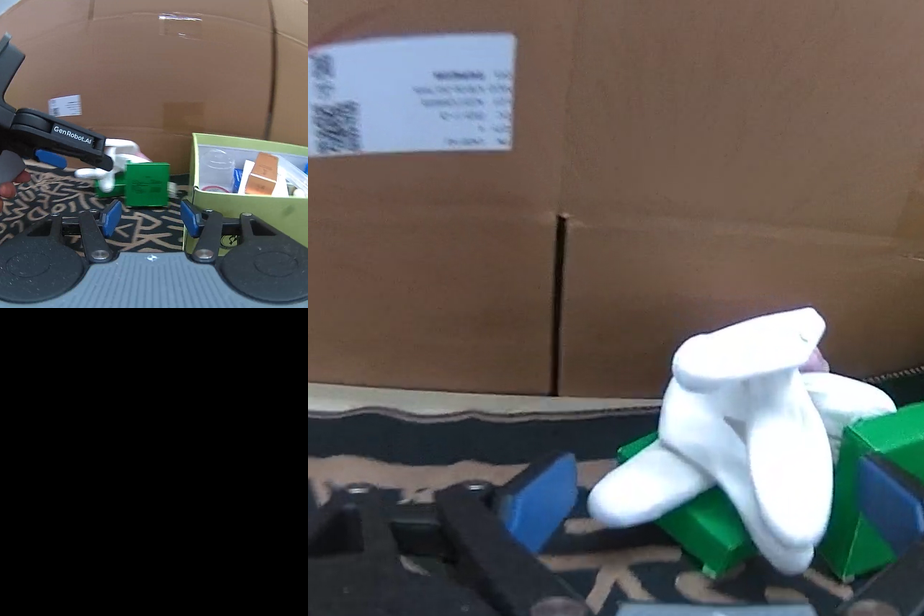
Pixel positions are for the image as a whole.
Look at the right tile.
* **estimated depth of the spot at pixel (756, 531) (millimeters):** 152
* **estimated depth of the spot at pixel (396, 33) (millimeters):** 146
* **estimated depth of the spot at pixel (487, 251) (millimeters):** 197
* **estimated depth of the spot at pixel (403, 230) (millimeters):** 189
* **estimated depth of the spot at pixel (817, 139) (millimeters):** 180
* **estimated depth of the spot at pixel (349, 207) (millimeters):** 180
